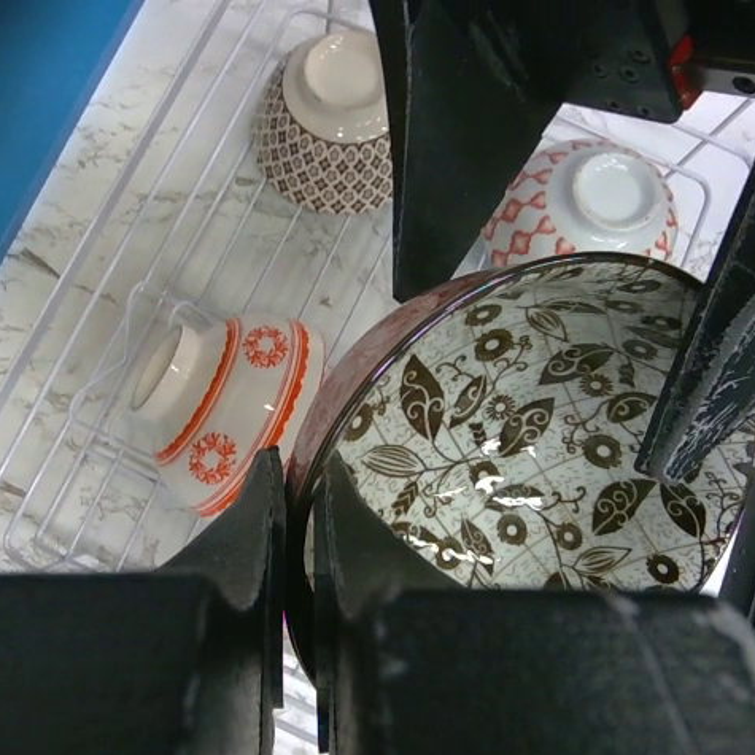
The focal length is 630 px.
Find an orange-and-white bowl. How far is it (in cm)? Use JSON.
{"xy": [226, 393], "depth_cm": 27.5}
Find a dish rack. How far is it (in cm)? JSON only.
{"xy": [53, 488], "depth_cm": 38.8}
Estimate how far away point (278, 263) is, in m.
0.414
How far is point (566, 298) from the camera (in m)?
0.146
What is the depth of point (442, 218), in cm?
18.3
